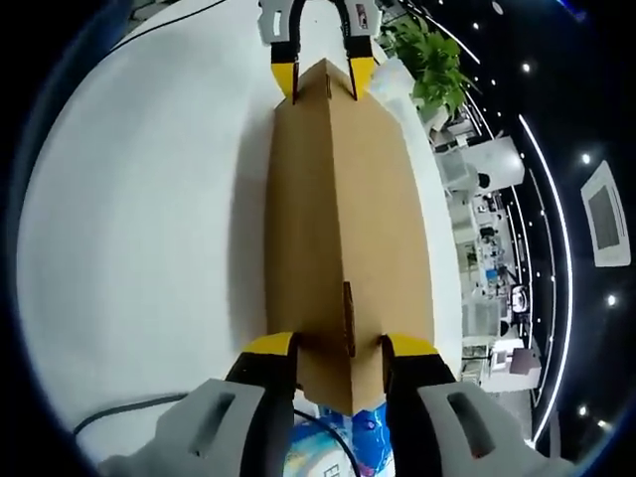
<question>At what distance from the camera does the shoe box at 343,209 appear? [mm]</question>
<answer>121</answer>
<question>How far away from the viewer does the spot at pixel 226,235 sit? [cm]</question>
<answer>15.4</answer>
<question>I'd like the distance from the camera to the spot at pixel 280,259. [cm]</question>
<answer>15.1</answer>
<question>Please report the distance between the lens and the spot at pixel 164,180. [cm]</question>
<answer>11.8</answer>
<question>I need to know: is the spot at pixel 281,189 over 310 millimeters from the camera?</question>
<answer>No.</answer>
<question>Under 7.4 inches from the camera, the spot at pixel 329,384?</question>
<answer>Yes.</answer>
